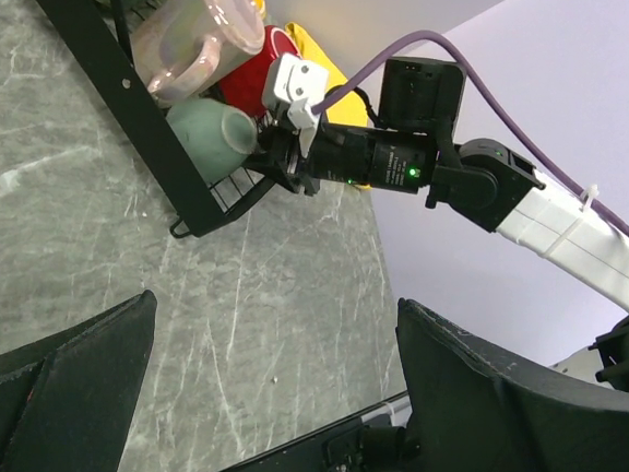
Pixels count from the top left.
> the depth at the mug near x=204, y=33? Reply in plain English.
The mug near x=204, y=33 has a depth from the camera of 38.1 centimeters.
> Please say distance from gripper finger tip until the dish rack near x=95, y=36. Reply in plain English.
The straight-line distance between the gripper tips and the dish rack is 33.2 centimeters.
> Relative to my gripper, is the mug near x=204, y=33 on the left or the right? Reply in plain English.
To grasp the mug near x=204, y=33, the jaws have to slide left.
